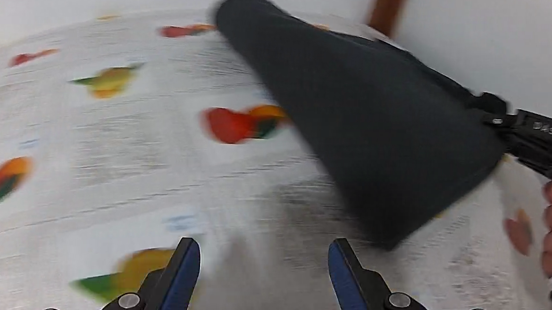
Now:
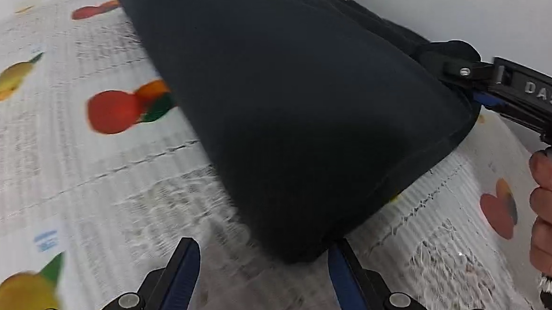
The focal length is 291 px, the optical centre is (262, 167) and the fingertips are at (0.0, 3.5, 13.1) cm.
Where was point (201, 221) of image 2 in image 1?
[317, 218]
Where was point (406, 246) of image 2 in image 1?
[444, 256]
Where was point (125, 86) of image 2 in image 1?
[232, 106]
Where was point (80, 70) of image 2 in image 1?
[186, 85]
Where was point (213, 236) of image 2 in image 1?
[324, 230]
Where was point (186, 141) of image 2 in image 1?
[300, 157]
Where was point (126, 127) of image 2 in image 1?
[242, 140]
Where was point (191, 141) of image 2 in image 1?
[304, 158]
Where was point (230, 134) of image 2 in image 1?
[327, 154]
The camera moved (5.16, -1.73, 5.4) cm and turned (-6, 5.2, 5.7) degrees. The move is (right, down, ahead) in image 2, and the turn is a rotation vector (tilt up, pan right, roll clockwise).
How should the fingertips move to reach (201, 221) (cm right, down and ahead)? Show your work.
Match in image 1: (317, 218)
Lens distortion: small
With the camera's turn undone = (317, 218) rotated by (6, -5.2, -5.7) degrees = (293, 182)
Parallax in x = 293 - 201 = 92 px
Pixels from centre = 293 - 262 = 31 px
Depth = (focal length * move right - pixels from centre * move ahead) / parallax = (291 * 5.16 - 31 * 5.4) / 92 = (1501.56 - 167.4) / 92 = 1334.16 / 92 = 14.5 cm
Right of the camera ≈ -3.2 cm
Down from the camera ≈ 2.7 cm
Offset = (right, down, depth) - fingertips = (-3.2, 2.7, 14.5) - (0.0, 3.5, 13.1) = (-3.2, -0.8, 1.4) cm
Between the fingers? no
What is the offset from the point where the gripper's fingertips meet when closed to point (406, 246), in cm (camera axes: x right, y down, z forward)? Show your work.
Match in image 1: (444, 256)
Lens distortion: too large to triangulate
Depth by eye ≈ 16.4 cm
Right of the camera ≈ 9.2 cm
Down from the camera ≈ 5.0 cm
Offset = (right, down, depth) - fingertips = (9.2, 5.0, 16.4) - (0.0, 3.5, 13.1) = (9.2, 1.5, 3.3) cm
Between the fingers? no
